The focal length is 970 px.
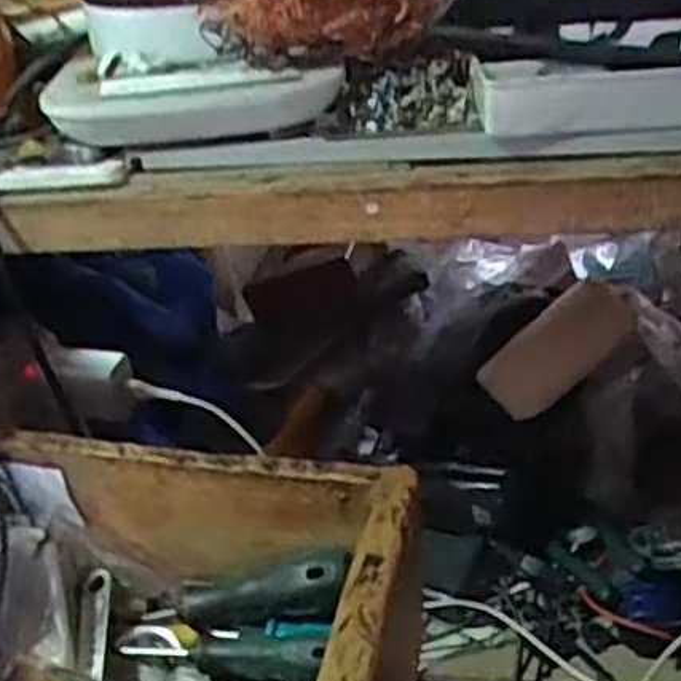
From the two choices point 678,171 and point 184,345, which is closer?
point 678,171

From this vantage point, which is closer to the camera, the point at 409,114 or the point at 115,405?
the point at 409,114

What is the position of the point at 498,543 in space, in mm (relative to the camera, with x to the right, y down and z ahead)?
(119, 153, 731)

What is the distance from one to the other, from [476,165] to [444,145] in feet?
0.067

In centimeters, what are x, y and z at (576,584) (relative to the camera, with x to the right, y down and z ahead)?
(17.7, 18.4, 72.6)

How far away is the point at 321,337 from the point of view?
885 millimetres

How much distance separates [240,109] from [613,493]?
425mm

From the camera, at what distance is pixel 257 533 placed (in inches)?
18.77

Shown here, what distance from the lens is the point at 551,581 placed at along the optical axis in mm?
728

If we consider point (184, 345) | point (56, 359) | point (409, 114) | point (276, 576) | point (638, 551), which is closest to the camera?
point (276, 576)

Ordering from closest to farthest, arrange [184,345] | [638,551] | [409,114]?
[409,114] → [638,551] → [184,345]

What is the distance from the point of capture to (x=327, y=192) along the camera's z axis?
19.32 inches

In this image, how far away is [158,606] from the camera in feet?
1.617

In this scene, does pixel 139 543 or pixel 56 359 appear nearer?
pixel 139 543

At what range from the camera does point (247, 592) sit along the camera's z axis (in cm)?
46.4

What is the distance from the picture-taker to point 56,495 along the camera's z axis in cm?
48.3

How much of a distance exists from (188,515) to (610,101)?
0.285 metres

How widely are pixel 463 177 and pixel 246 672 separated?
260 millimetres

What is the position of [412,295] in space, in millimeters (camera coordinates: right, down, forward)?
(66, -40, 894)

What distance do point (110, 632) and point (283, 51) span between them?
0.310 metres

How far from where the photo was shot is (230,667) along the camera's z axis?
44.8 cm

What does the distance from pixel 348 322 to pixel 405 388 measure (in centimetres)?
8.6

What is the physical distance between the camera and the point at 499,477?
719 mm
